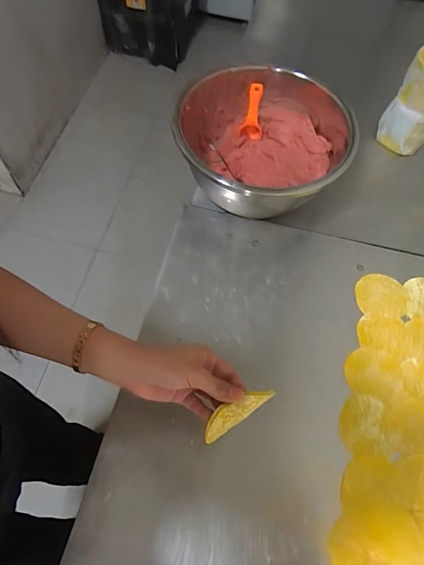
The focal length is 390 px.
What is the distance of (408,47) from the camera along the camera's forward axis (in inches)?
47.24

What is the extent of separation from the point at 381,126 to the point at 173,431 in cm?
66.9

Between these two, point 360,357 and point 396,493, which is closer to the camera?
point 396,493

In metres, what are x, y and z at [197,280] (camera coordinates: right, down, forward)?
(-0.022, -0.003, 0.619)

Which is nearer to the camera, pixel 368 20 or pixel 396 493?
pixel 396 493

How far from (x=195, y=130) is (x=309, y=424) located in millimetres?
531

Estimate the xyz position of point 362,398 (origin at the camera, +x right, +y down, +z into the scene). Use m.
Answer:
(0.213, 0.163, 0.546)

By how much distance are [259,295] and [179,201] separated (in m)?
1.277

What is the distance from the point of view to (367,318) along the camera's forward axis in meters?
0.599

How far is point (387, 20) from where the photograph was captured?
115.3 cm

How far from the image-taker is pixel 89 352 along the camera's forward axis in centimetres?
38.8

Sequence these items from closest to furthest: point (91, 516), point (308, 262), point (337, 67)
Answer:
1. point (91, 516)
2. point (308, 262)
3. point (337, 67)

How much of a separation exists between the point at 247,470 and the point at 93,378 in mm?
903

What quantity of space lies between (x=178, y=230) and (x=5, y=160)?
1.198m

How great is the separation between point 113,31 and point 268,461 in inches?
86.50

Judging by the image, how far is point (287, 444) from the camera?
522 millimetres

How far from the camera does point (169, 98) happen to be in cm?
202.3

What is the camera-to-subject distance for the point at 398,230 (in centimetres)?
69.6

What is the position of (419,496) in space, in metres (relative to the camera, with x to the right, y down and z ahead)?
(0.264, 0.272, 0.492)

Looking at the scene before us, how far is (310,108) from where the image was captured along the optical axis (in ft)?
2.317

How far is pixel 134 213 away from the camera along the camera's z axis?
1.767 meters

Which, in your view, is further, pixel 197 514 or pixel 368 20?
pixel 368 20

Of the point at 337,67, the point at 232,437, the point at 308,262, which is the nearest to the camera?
the point at 232,437
